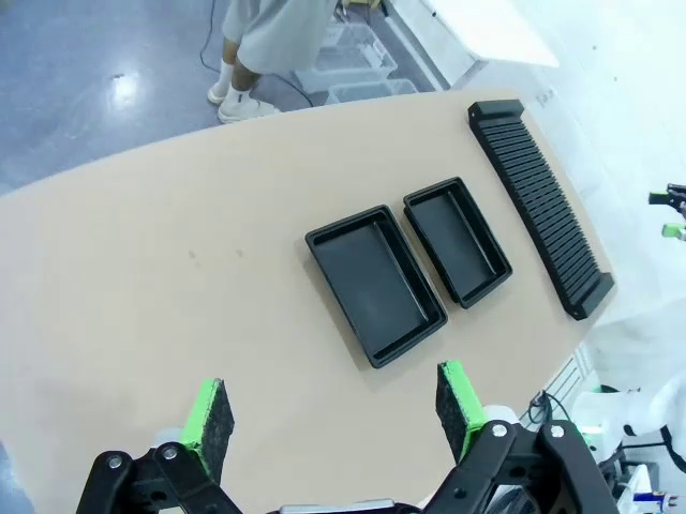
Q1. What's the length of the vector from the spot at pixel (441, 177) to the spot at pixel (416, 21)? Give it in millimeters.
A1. It's about 2074mm.

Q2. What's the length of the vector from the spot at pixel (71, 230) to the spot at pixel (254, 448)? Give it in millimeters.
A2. It's about 335mm.

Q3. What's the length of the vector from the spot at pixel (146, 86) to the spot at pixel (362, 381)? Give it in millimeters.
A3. It's about 1604mm.

